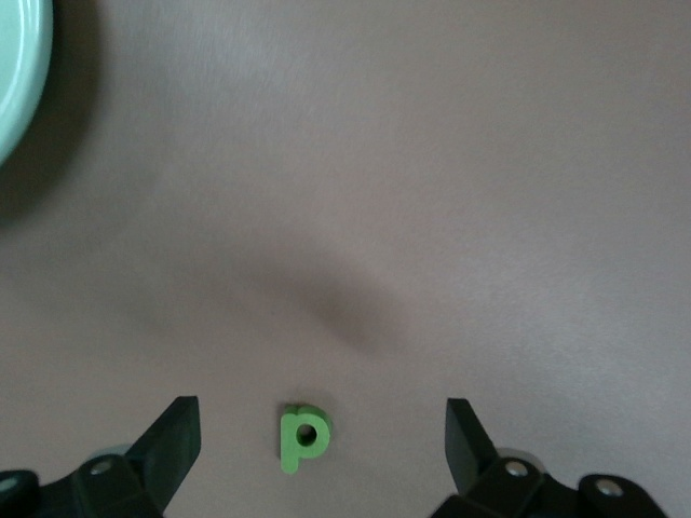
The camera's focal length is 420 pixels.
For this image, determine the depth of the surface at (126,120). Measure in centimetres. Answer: 19.6 cm
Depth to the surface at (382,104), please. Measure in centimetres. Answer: 19.4 cm
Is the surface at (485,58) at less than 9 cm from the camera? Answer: No
